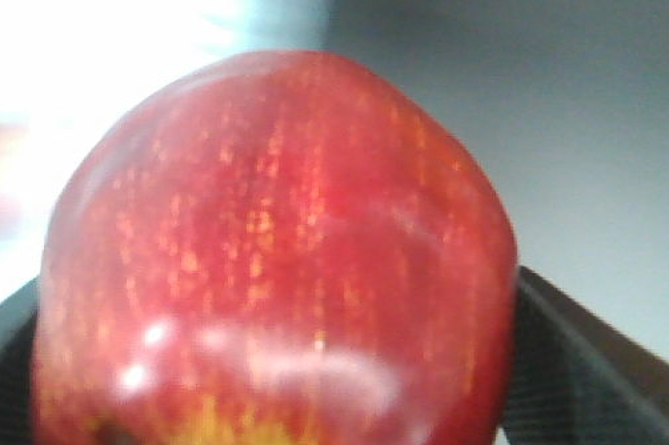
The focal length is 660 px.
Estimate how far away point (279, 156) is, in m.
0.094
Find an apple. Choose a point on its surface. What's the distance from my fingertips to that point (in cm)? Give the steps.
Where the fingertips would meet: at (287, 315), depth ~ 12.0 cm
Apple: at (279, 271), depth ~ 8.4 cm
Forward = object depth - fingertip depth = 8.4 - 12.0 = -3.6 cm
Right of the fingertips ~ -0.1 cm
Down from the fingertips ~ -1.5 cm
Straight-line distance = sqrt(forward**2 + right**2 + down**2) = sqrt((-3.6)**2 + (-0.1)**2 + (-1.5)**2) = 3.9 cm
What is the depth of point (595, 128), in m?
0.340
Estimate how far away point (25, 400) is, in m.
0.090
